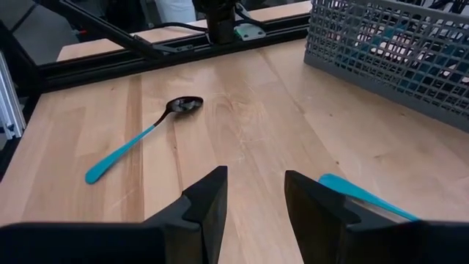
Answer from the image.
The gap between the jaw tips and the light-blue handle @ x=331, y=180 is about 19 cm.
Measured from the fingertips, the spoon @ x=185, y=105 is 28 cm away.
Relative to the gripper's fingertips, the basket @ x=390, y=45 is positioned 20 cm to the right, 6 cm up and 25 cm forward.
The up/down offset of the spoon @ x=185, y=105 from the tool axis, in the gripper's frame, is 3 cm down.
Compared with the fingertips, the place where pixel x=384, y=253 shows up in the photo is lower.
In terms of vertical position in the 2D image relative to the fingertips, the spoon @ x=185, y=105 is further up.
